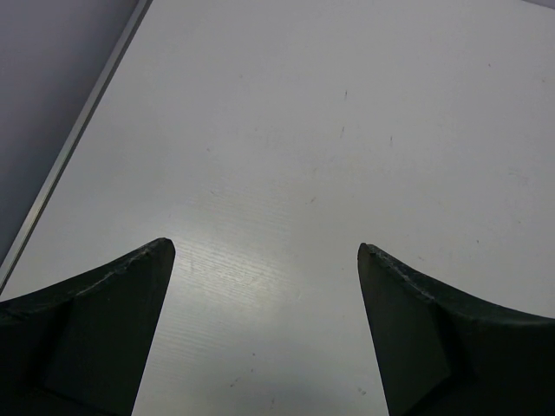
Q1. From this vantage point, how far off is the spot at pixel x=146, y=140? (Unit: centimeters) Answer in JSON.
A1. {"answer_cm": 40.8}

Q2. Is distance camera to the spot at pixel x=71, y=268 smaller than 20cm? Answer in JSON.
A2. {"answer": false}

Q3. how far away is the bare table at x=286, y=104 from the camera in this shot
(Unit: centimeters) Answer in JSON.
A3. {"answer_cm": 43.7}

